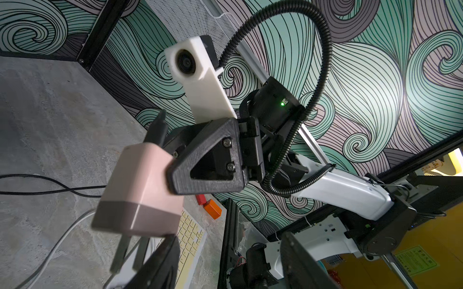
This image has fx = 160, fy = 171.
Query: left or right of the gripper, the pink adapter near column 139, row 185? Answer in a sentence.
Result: Pretty sure it's left.
